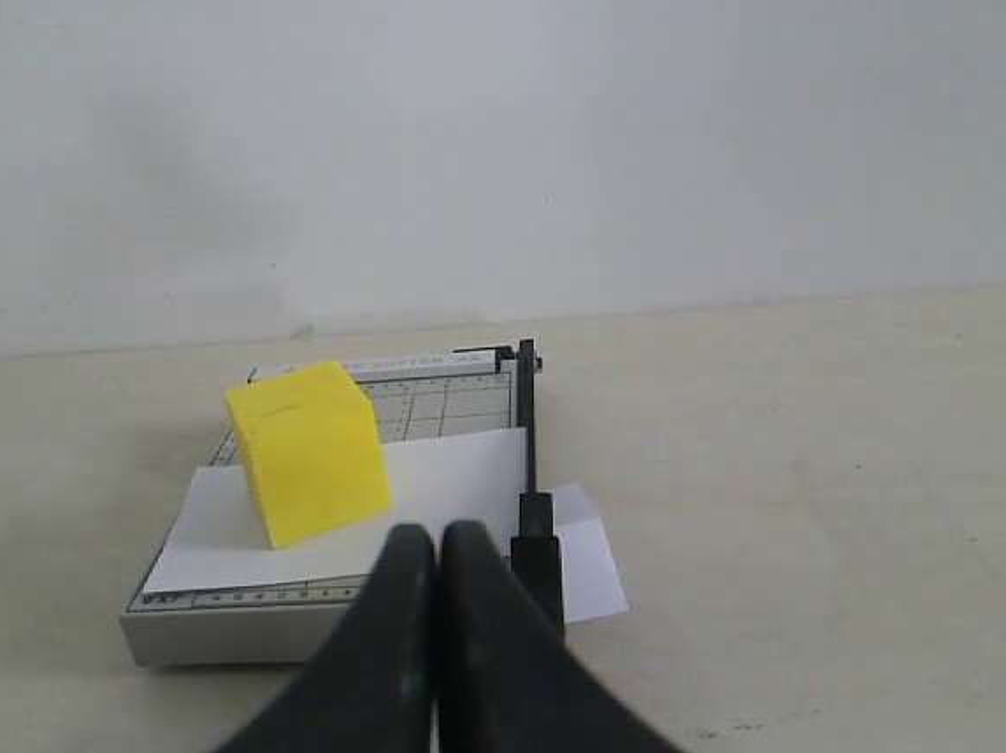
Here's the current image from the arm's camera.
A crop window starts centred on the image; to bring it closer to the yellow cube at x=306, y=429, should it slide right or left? left
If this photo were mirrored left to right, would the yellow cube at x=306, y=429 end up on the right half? yes
